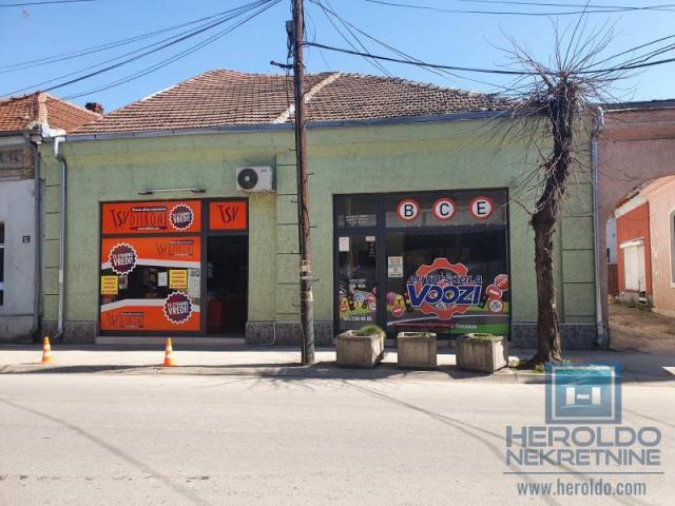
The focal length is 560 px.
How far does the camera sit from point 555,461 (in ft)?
16.3

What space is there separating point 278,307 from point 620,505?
9331mm

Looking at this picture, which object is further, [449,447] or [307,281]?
[307,281]

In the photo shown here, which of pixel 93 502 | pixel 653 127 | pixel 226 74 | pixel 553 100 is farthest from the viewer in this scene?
pixel 226 74

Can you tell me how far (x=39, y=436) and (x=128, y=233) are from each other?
8.48 m

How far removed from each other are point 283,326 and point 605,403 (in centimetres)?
721

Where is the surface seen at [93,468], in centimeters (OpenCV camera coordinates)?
(-208, 183, 475)

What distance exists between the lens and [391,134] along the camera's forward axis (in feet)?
40.3

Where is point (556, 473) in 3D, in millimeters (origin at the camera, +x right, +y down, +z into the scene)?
(1825, 1842, 4652)

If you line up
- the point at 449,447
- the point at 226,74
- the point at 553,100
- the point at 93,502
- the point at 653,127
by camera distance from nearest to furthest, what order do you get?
the point at 93,502 < the point at 449,447 < the point at 553,100 < the point at 653,127 < the point at 226,74

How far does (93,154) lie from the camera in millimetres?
13602

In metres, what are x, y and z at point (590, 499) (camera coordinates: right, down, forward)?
(1.87, 1.83, 4.14)

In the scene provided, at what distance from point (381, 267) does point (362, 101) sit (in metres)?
4.55

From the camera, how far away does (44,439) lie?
5648 mm

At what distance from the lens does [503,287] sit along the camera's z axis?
1211 cm

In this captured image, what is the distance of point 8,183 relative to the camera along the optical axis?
14.0 metres

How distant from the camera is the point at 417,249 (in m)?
12.5

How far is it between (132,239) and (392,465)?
10.5 metres

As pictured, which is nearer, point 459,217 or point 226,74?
point 459,217

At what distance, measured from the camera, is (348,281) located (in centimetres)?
1274

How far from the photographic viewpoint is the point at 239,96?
16125mm

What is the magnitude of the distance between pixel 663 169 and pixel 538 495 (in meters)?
9.83

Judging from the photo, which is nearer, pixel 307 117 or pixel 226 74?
pixel 307 117
